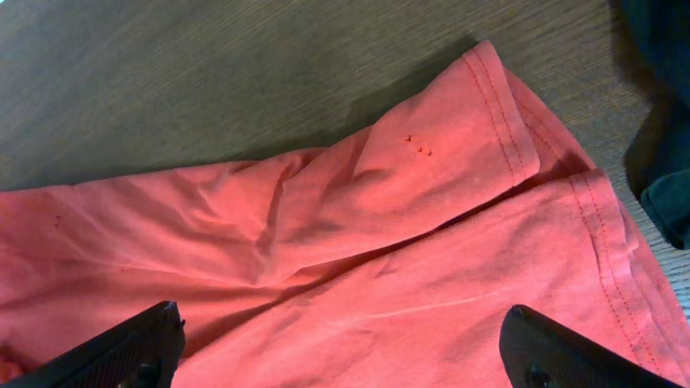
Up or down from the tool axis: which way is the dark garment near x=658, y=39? up
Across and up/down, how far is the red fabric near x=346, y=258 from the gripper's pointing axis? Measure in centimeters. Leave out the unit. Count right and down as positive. (0.2, 6.1)
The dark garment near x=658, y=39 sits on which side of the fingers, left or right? right
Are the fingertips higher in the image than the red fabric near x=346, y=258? no
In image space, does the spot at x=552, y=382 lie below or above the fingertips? below
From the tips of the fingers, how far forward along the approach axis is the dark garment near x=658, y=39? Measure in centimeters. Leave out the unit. 10.7
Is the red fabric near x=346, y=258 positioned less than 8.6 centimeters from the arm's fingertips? no
